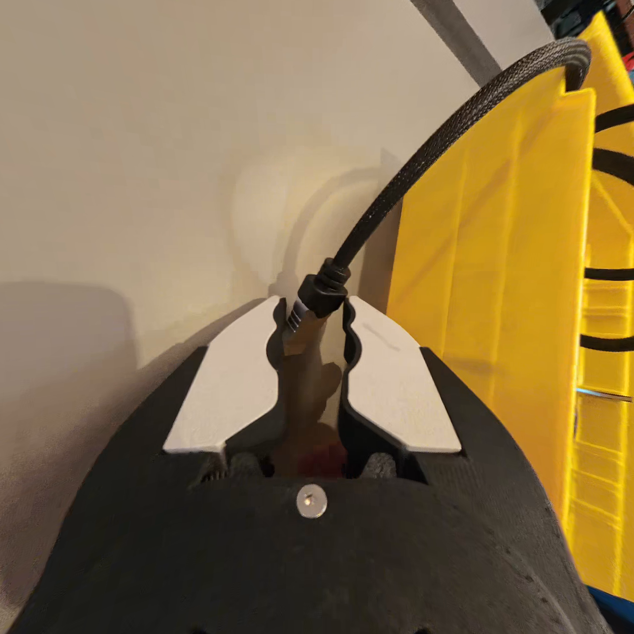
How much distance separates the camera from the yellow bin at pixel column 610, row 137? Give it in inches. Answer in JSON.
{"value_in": 5.8}
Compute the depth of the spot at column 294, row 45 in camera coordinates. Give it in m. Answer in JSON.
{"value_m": 0.155}
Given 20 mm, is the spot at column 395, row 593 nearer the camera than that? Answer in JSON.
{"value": false}
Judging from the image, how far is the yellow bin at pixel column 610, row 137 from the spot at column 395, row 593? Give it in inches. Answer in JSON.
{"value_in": 9.2}
